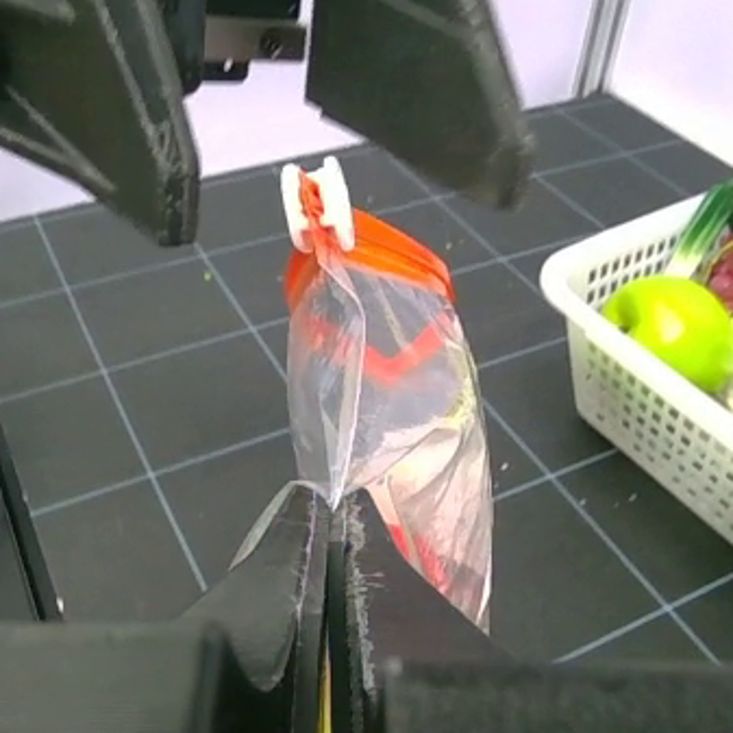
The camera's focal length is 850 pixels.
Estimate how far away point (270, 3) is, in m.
0.20
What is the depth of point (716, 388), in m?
0.48
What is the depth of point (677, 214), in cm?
54.0
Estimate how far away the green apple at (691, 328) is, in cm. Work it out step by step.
Real span ≈ 7.1 cm
Edges: (629, 283), (732, 359)
Apparent span = sqrt((732 - 629)^2 + (359 - 283)^2) = 128 px
Depth = focal length * real span / apparent span = 850 * 7.1 / 128 = 47.1 cm
